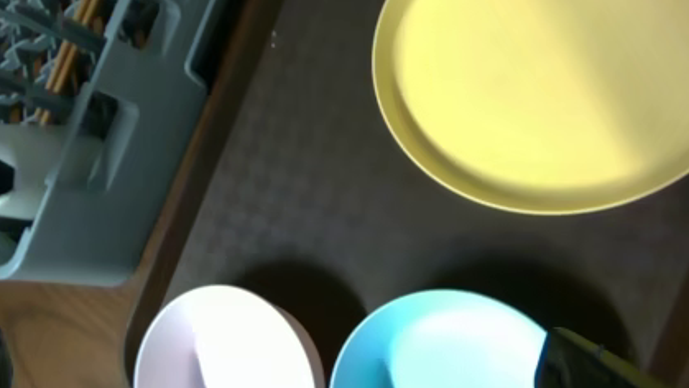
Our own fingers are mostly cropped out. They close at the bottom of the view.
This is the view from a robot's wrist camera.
how far do my fingers have to go to hit the yellow plate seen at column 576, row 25, each way
A. right 0.170m / down 0.026m / forward 0.231m
B. right 0.170m / up 0.026m / forward 0.231m
C. left 0.170m / down 0.026m / forward 0.231m
D. left 0.170m / up 0.026m / forward 0.231m
-> B.
